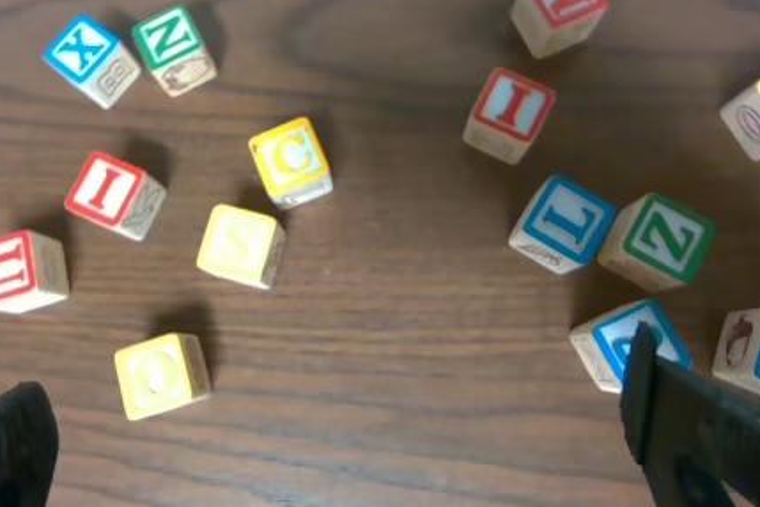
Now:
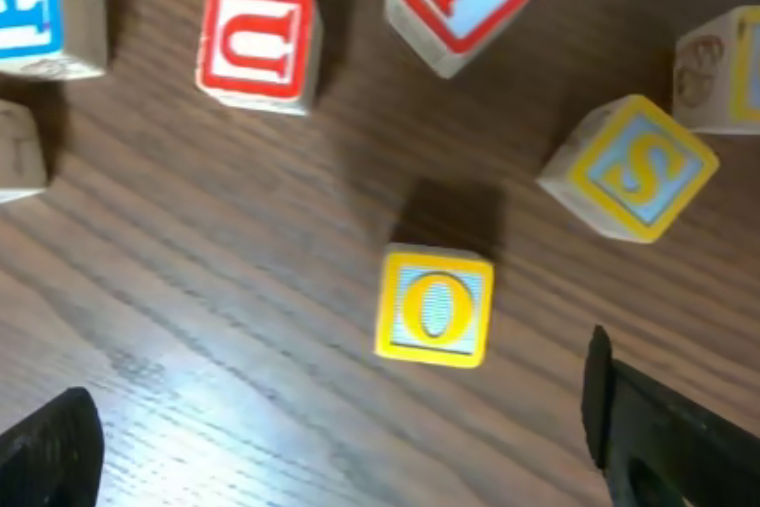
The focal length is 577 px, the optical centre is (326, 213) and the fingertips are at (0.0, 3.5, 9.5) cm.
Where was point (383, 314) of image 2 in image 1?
[126, 394]
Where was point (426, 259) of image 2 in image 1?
[137, 348]
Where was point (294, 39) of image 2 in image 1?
[24, 256]
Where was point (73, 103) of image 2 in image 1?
out of view
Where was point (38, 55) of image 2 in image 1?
out of view
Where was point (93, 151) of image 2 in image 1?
out of view
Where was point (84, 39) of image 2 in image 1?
out of view
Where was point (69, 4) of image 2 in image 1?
out of view
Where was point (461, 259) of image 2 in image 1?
[159, 339]
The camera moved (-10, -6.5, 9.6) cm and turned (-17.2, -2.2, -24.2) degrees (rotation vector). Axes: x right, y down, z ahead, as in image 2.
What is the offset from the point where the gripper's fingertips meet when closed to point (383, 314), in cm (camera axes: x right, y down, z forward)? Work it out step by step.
In image 1: (126, 394)
Lens distortion: small
Without the rotation = (126, 394) rotated by (17.2, 2.2, 24.2) degrees = (136, 131)
Disparity in x = 136 - 383 = -247 px
Pixels from centre = 136 - 326 = -190 px
Depth = (focal length × move right - pixels from centre × move ahead) / disparity = (577 × (-10) - (-190) × 9.6) / (-247) = (-5770 - (-1824)) / (-247) = -3946 / (-247) = 16.0 cm
Right of the camera = (x - centre x) × depth / focal length = (383 - 326) × 16.0 / 577 = 1.6 cm
Down from the camera = (y - centre y) × depth / focal length = (314 - 213) × 16.0 / 577 = 2.8 cm
Offset = (right, down, depth) - fingertips = (1.6, 2.8, 16.0) - (0.0, 3.5, 9.5) = (1.6, -0.7, 6.5) cm
If I closed now, would that point be between the fingertips? no
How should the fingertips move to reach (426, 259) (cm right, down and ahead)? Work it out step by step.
In image 1: (137, 348)
Lens distortion: small
Without the rotation = (137, 348) rotated by (17.2, 2.2, 24.2) degrees = (159, 94)
Disparity in x = 159 - 426 = -267 px
Pixels from centre = 159 - 326 = -167 px
Depth = (focal length × move right - pixels from centre × move ahead) / disparity = (577 × (-10) - (-167) × 9.6) / (-267) = (-5770 - (-1603.2)) / (-267) = -4166.8 / (-267) = 15.6 cm
Right of the camera = (x - centre x) × depth / focal length = (426 - 326) × 15.6 / 577 = 2.7 cm
Down from the camera = (y - centre y) × depth / focal length = (259 - 213) × 15.6 / 577 = 1.2 cm
Offset = (right, down, depth) - fingertips = (2.7, 1.2, 15.6) - (0.0, 3.5, 9.5) = (2.7, -2.3, 6.1) cm
If I closed now, would that point be between the fingertips? no
